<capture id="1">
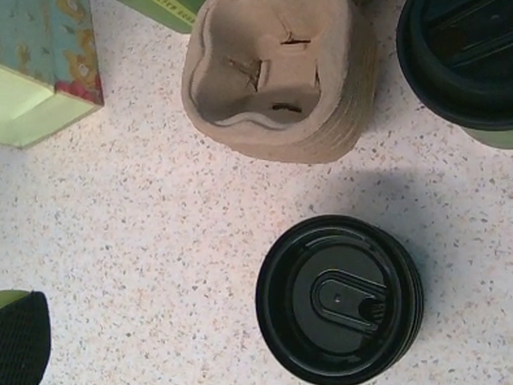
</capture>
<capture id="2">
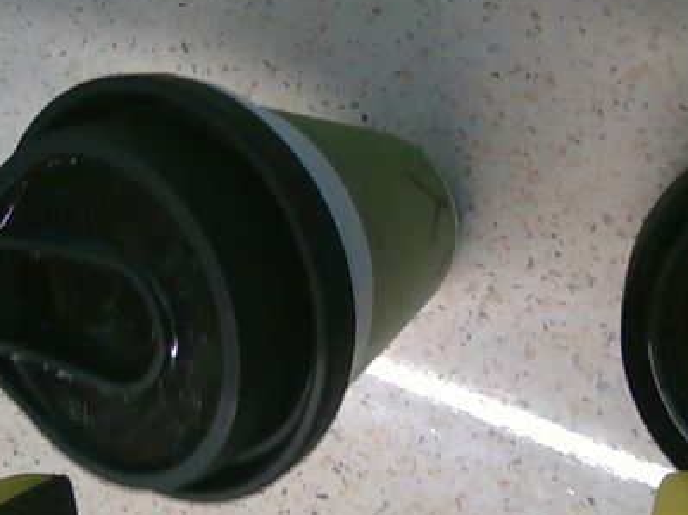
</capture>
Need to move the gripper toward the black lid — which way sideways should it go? left
